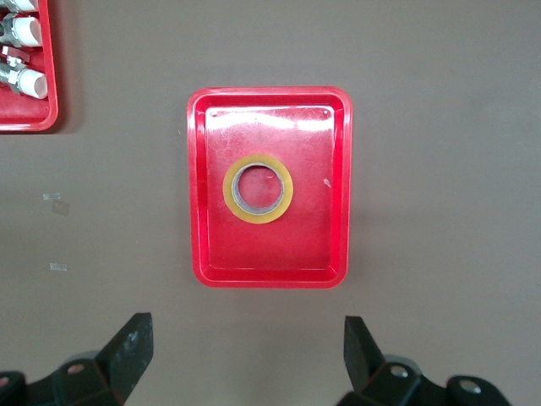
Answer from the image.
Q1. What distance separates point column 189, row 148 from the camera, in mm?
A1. 535

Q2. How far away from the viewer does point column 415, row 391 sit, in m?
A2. 0.097

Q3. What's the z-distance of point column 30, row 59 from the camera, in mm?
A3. 539

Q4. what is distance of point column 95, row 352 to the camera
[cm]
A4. 62.7

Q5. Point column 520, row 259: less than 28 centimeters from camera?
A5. No.

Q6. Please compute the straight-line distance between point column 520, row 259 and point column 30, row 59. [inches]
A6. 35.8

